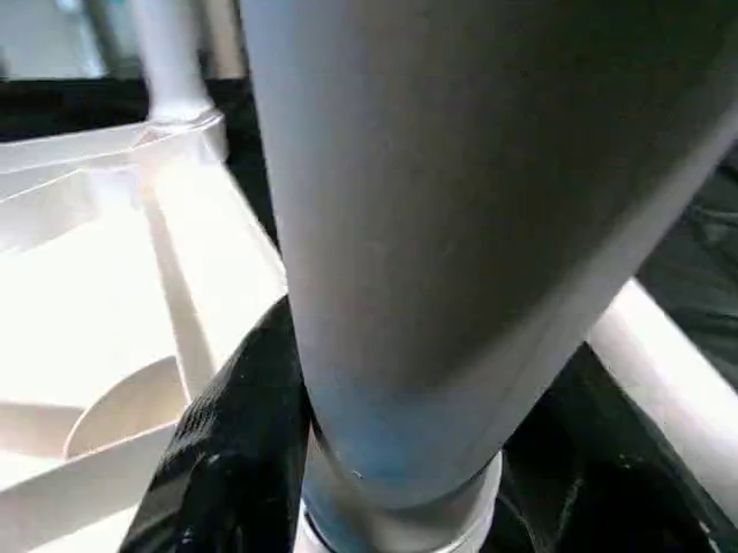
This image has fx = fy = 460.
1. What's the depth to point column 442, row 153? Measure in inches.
Seen from the camera, point column 442, row 153 lies at a depth of 1.6in.
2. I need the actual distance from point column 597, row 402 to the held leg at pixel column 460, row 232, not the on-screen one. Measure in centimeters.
The actual distance between point column 597, row 402 and the held leg at pixel column 460, row 232 is close to 4.3cm.
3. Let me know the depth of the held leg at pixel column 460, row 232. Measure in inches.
Seen from the camera, the held leg at pixel column 460, row 232 lies at a depth of 1.8in.
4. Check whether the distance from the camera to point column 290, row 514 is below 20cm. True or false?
True.
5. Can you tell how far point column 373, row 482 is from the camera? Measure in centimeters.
Relative to the camera, point column 373, row 482 sits at a depth of 8.0cm.
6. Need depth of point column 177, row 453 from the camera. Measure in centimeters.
Relative to the camera, point column 177, row 453 sits at a depth of 6.0cm.
